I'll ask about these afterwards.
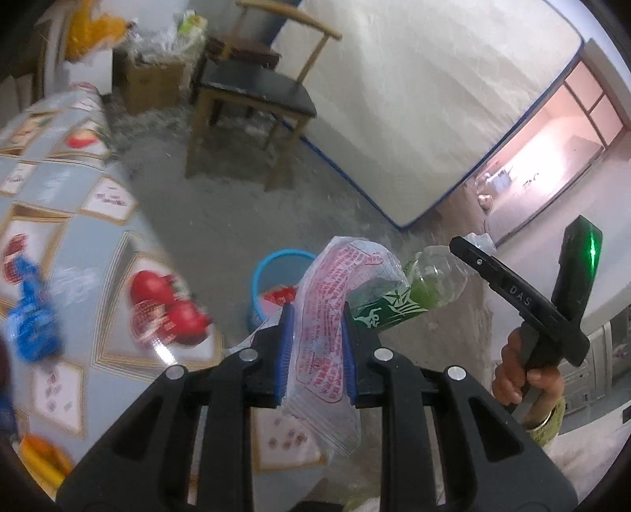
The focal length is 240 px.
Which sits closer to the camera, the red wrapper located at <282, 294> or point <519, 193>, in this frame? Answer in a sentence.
The red wrapper located at <282, 294> is the nearer one.
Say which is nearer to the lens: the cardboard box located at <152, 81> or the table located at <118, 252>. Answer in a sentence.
That would be the table.
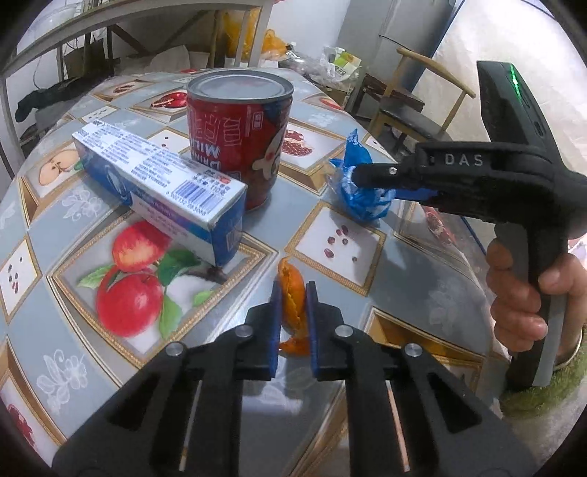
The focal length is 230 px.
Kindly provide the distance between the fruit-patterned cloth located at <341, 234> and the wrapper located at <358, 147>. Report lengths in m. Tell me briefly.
About 0.081 m apart.
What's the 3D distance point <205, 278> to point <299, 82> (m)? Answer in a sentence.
My estimate is 0.488 m.
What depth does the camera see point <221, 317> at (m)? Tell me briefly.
0.118 m from the camera.
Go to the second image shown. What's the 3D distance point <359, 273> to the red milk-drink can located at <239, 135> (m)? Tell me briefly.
Roughly 0.122 m.
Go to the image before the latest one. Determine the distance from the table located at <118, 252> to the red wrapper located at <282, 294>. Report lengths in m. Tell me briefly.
Approximately 0.568 m.
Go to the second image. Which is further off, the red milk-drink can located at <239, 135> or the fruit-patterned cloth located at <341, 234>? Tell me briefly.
The fruit-patterned cloth, by depth.
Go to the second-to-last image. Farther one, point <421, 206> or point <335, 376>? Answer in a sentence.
It's point <421, 206>.
